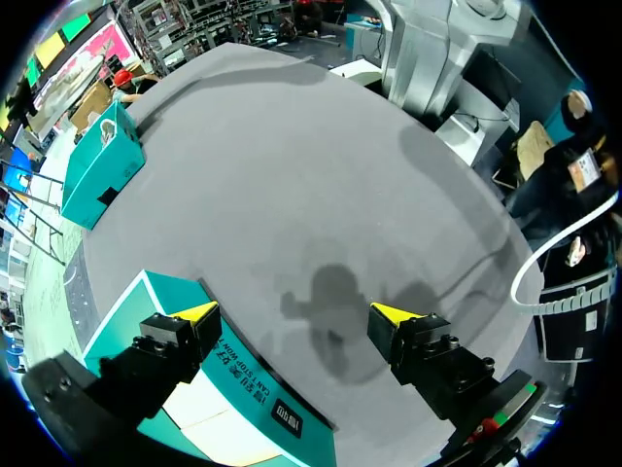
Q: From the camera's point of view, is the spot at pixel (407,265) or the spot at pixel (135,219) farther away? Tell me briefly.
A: I think the spot at pixel (135,219).
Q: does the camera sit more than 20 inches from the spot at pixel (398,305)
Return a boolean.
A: False
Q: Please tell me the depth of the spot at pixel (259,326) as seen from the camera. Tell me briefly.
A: The spot at pixel (259,326) sits about 11.8 inches away.
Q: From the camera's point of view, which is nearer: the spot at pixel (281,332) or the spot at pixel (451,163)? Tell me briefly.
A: The spot at pixel (281,332) is nearer.
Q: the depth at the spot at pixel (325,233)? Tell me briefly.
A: Looks like 13.4 inches.
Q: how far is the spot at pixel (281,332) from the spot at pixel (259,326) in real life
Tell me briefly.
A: That's roughly 1.5 inches.
